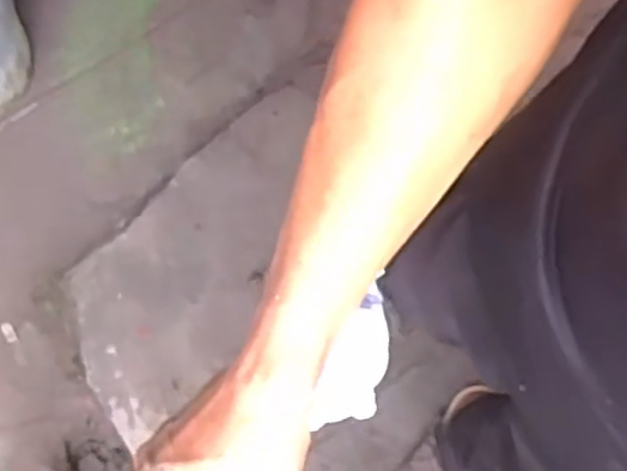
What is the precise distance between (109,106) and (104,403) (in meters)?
0.548

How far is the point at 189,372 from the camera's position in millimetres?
1298

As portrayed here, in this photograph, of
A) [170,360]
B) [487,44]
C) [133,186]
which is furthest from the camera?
[133,186]

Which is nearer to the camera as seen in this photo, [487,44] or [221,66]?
[487,44]

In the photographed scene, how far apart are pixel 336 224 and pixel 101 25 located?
125.5 cm

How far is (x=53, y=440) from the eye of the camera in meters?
1.317

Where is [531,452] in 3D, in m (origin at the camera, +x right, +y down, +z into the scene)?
(0.168, 0.168, 0.636)

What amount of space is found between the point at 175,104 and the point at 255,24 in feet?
0.784

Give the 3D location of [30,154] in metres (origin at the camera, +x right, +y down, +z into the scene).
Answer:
(-0.513, -0.147, 1.387)

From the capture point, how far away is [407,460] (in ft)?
4.073

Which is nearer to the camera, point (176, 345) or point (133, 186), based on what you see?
point (176, 345)

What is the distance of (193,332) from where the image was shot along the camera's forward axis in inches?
51.53

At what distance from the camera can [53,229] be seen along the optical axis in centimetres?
138.3

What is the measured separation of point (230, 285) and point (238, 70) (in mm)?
455

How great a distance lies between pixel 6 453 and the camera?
1.290m

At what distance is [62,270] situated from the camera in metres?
1.381

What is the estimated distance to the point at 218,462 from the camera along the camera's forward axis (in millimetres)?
374

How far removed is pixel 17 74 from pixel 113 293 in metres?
0.436

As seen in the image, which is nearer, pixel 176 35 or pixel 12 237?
pixel 12 237

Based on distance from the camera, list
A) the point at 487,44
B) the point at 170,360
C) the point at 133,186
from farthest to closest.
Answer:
the point at 133,186 > the point at 170,360 > the point at 487,44

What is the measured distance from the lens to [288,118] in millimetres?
1426

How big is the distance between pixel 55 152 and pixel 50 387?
1.371 ft

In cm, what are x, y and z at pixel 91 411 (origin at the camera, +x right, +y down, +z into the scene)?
(-38.2, 30.3, 133.9)
